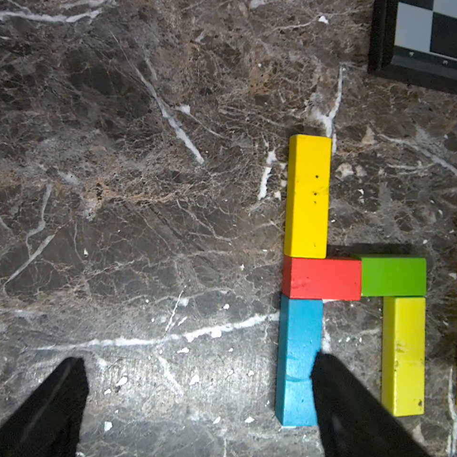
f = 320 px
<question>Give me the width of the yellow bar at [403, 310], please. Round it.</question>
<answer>0.03 m, roughly.</answer>
